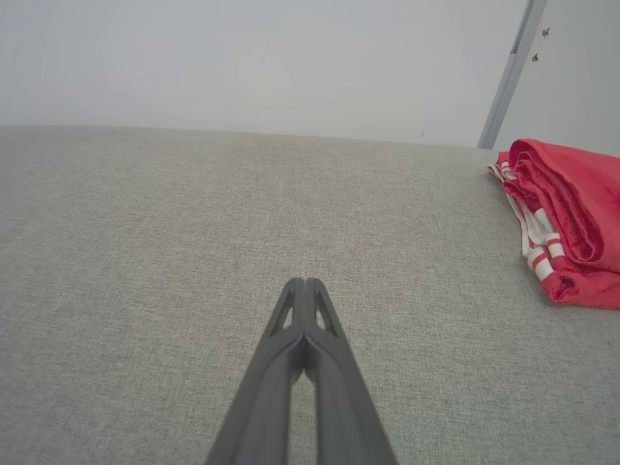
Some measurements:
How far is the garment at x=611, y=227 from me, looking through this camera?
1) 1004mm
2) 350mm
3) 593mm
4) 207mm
4
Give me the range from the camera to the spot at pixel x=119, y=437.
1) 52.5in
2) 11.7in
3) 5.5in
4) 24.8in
3
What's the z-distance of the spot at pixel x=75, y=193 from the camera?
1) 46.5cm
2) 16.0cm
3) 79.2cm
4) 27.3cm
4
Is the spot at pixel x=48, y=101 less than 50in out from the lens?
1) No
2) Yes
2
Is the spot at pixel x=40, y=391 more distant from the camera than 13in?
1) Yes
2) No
2
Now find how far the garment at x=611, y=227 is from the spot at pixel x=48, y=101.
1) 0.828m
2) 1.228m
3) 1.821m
1
